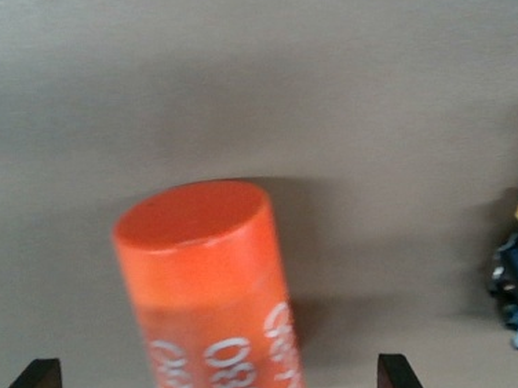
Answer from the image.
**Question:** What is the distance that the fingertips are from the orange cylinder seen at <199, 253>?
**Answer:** 0.046 meters.

